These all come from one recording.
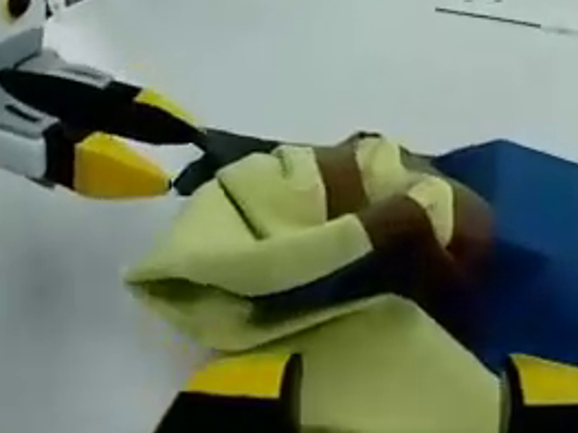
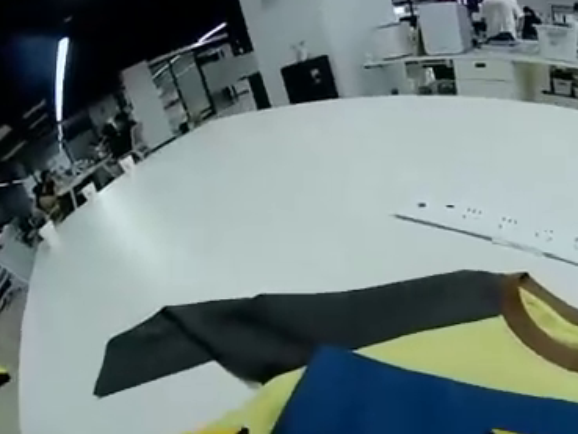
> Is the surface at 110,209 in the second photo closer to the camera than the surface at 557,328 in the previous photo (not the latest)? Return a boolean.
false
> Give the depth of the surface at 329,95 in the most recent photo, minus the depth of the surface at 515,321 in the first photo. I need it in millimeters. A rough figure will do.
2386
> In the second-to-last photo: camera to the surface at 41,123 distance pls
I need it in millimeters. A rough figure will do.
206
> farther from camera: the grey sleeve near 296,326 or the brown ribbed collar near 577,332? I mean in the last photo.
grey sleeve
